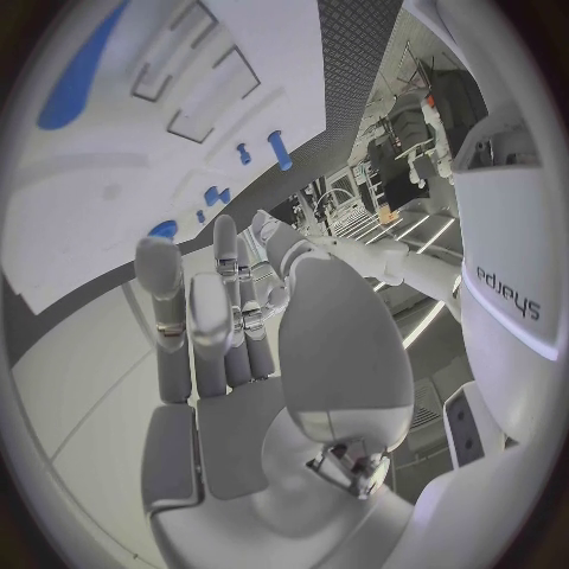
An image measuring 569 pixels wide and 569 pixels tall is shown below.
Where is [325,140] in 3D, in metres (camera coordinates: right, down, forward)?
(0.101, -0.255, 0.290)

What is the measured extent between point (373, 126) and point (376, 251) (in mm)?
2212

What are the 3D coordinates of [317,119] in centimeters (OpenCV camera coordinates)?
(5.8, -20.4, 19.2)

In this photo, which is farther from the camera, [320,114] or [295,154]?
[295,154]

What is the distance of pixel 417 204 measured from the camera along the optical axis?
308.0 centimetres

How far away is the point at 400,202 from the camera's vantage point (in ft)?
8.848

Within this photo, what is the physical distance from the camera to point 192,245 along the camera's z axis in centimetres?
47.7

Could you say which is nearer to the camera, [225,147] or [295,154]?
[225,147]

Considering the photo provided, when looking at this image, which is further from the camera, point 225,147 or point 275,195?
point 275,195

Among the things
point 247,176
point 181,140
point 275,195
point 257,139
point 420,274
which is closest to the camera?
point 181,140

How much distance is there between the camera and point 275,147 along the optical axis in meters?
0.181

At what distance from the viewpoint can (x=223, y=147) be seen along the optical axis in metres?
0.153

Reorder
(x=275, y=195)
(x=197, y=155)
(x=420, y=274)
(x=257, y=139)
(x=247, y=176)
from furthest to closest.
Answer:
(x=275, y=195) > (x=420, y=274) > (x=247, y=176) > (x=257, y=139) > (x=197, y=155)

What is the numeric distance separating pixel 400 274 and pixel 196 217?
574 millimetres

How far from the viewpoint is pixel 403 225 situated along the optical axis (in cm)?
345.8

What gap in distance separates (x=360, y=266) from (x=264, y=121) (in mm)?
387

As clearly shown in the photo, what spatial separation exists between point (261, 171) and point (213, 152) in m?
0.140

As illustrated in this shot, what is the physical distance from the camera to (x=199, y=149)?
0.133 meters

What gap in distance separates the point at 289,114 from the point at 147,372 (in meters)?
1.307

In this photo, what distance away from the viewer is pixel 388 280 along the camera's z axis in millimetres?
443

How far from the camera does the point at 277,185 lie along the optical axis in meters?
0.439

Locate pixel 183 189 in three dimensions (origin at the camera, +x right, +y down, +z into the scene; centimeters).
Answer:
(-12.9, -10.3, 17.7)

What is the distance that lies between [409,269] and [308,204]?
581 mm
